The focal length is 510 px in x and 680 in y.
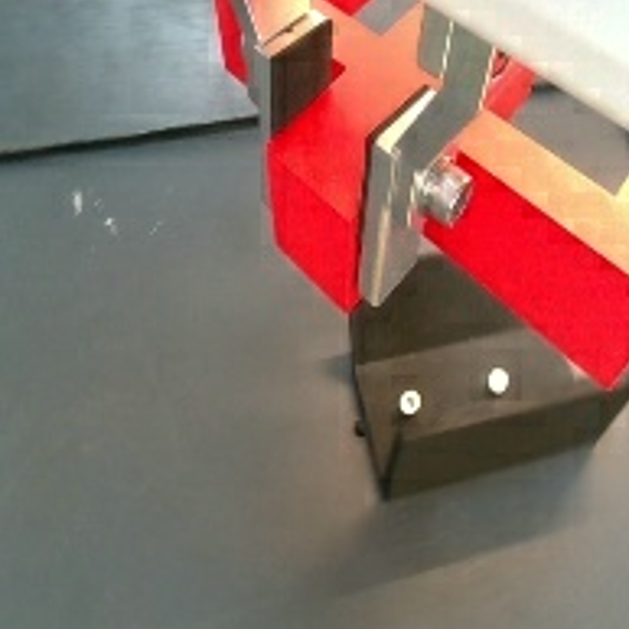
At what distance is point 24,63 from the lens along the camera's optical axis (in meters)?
0.347

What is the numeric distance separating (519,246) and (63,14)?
340mm

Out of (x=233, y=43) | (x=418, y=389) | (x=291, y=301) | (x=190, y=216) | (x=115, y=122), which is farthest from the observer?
(x=115, y=122)

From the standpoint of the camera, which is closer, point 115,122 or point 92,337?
point 92,337

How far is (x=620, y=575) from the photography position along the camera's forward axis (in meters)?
0.241

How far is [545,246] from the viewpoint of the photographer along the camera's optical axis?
5.42 inches

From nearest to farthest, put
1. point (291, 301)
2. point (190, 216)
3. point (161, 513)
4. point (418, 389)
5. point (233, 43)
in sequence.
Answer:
1. point (233, 43)
2. point (161, 513)
3. point (418, 389)
4. point (291, 301)
5. point (190, 216)

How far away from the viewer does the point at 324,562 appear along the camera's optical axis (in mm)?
236

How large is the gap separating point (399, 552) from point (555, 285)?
0.138 meters

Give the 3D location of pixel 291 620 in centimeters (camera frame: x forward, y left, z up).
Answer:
(22.3, 1.0, -10.2)

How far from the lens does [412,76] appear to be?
15.9cm

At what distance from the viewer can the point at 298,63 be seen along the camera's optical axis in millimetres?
142

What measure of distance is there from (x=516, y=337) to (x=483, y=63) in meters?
0.216

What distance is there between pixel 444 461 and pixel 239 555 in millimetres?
101

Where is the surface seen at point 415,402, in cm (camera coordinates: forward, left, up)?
(26.4, -5.2, -3.4)

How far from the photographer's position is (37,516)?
0.238 m

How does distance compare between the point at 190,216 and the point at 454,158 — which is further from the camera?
the point at 190,216

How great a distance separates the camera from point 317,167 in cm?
14.3

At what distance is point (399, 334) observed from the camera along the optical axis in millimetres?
282

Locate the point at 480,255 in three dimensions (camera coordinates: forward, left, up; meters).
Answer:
(0.154, -0.050, 0.013)

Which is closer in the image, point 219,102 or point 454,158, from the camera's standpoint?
point 454,158

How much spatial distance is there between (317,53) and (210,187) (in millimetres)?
220
